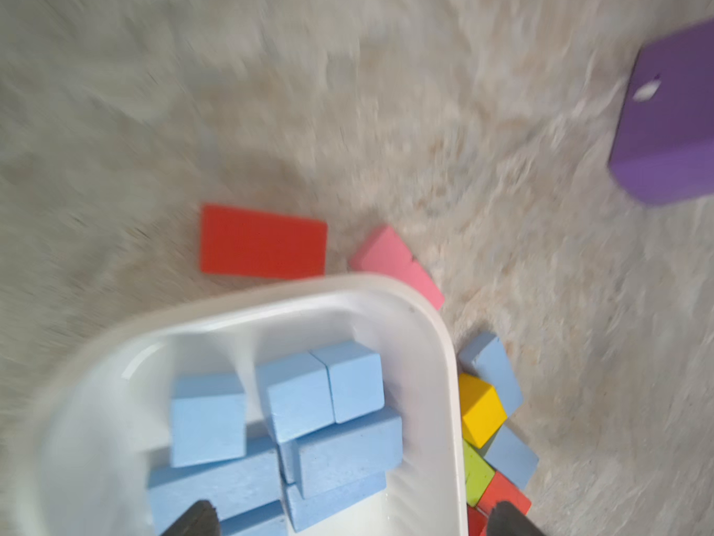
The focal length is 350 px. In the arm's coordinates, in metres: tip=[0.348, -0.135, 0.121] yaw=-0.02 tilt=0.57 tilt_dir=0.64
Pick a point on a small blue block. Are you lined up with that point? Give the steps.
Small blue block: at (293, 385)
Going straight down, the gripper lands at: (281, 412)
Gap right in the image ≈ 0.007 m
Gap up in the image ≈ 0.011 m
Image right, in the arm's axes = (cos(yaw), sin(yaw)) = (cos(-0.02), sin(-0.02)) = (1.000, -0.020)
Image up, in the arm's axes = (-sin(yaw), cos(yaw)) = (0.020, 1.000)
Move = gap right × image right + gap up × image up = 0.007 × (1.000, -0.020) + 0.011 × (0.020, 1.000) = (0.007, 0.011) m
Goal = tip + move = (0.348, -0.135) + (0.007, 0.011) = (0.355, -0.124) m
Distance to move = √(0.007² + 0.011²) = 0.013 m
Lined up (within 0.02 m)? 0.013 < 0.02, so yes
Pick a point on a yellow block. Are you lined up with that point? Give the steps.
Yellow block: at (482, 413)
Going straight down, the gripper lands at: (281, 412)
Gap right in the image ≈ 0.132 m
Gap up in the image ≈ -0.026 m
Image right, in the arm's axes = (cos(yaw), sin(yaw)) = (cos(-0.02), sin(-0.02)) = (1.000, -0.020)
Image up, in the arm's axes = (-sin(yaw), cos(yaw)) = (0.020, 1.000)
Move = gap right × image right + gap up × image up = 0.132 × (1.000, -0.020) + (-0.026) × (0.020, 1.000) = (0.131, -0.029) m
Goal = tip + move = (0.348, -0.135) + (0.131, -0.029) = (0.479, -0.164) m
Distance to move = √(0.131² + (-0.029)²) = 0.134 m
Lined up (within 0.02 m)? 0.134 ≥ 0.02, so no
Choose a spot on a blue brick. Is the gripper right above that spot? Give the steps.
Blue brick: at (482, 356)
Going straight down, the gripper lands at: (281, 412)
Gap right in the image ≈ 0.140 m
Gap up in the image ≈ 0.005 m
Image right, in the arm's axes = (cos(yaw), sin(yaw)) = (cos(-0.02), sin(-0.02)) = (1.000, -0.020)
Image up, in the arm's axes = (-sin(yaw), cos(yaw)) = (0.020, 1.000)
Move = gap right × image right + gap up × image up = 0.140 × (1.000, -0.020) + 0.005 × (0.020, 1.000) = (0.140, 0.002) m
Goal = tip + move = (0.348, -0.135) + (0.140, 0.002) = (0.488, -0.133) m
Distance to move = √(0.140² + 0.002²) = 0.140 m
Lined up (within 0.02 m)? 0.140 ≥ 0.02, so no
